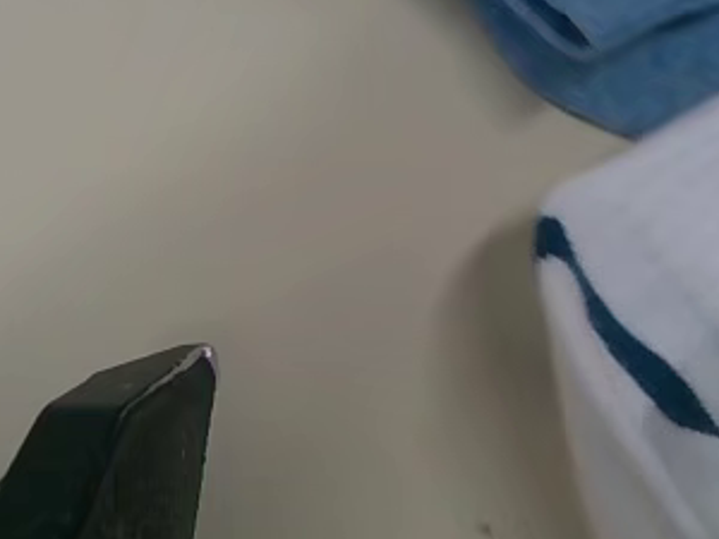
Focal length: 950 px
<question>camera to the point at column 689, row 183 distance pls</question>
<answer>Depth: 131mm.</answer>
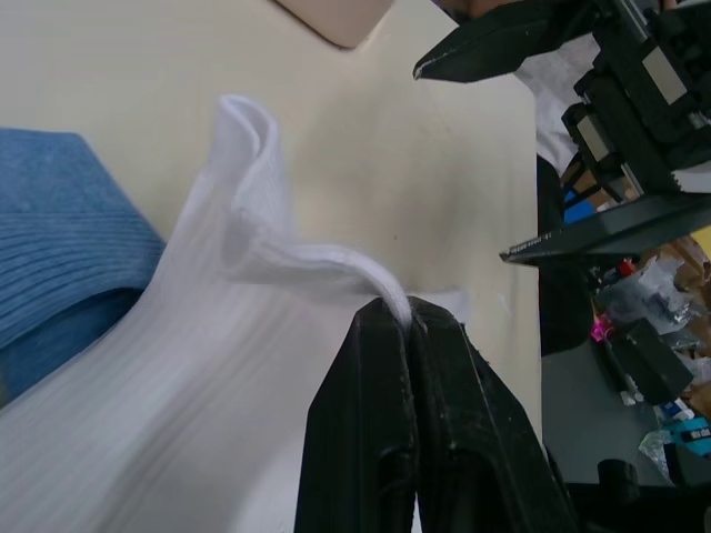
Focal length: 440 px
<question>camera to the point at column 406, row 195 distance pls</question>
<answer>Depth: 274mm.</answer>
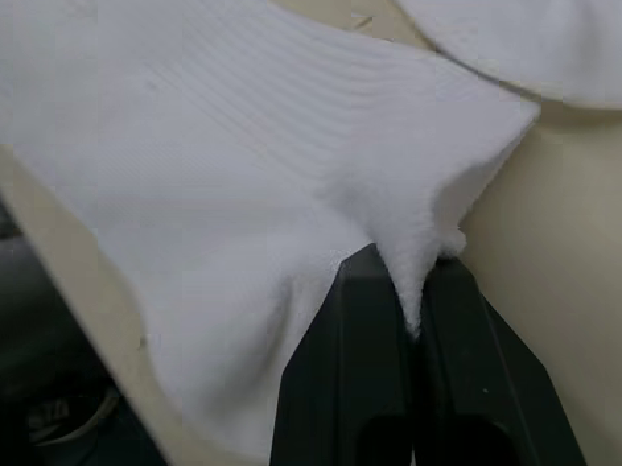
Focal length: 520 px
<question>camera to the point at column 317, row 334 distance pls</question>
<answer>Depth: 68mm.</answer>
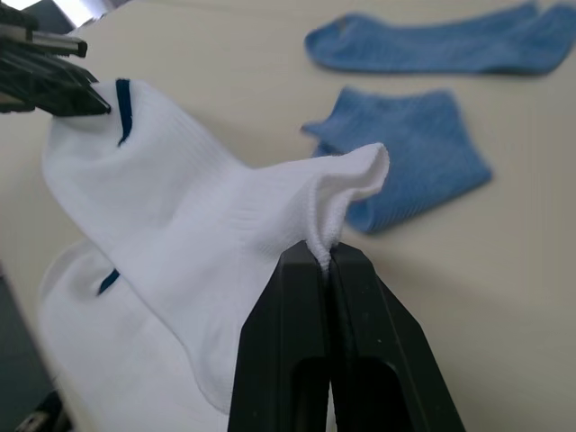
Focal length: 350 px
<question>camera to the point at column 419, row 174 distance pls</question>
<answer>Depth: 209mm.</answer>
